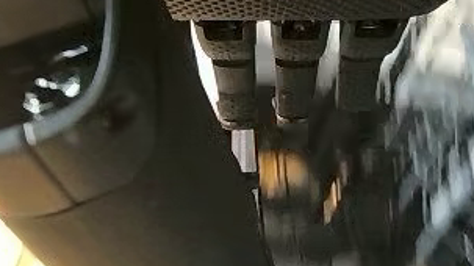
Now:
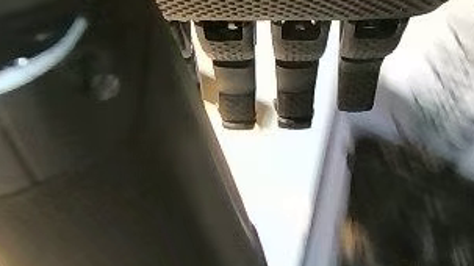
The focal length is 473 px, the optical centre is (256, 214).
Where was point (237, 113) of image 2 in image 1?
on the gripper
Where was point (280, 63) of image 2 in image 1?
on the gripper
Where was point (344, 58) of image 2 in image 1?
on the gripper
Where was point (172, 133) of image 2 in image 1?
on the gripper
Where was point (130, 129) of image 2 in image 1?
on the gripper
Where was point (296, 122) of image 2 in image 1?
on the gripper
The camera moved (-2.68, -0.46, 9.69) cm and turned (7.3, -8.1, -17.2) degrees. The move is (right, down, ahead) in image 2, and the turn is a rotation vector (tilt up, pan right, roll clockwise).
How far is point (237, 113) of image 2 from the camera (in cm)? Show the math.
Match in image 1: it moves with the camera, so can't triangulate
Depth by eye ≈ 16.1 cm
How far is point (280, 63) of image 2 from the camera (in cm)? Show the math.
Match in image 1: it moves with the camera, so can't triangulate
Depth by eye ≈ 14.9 cm
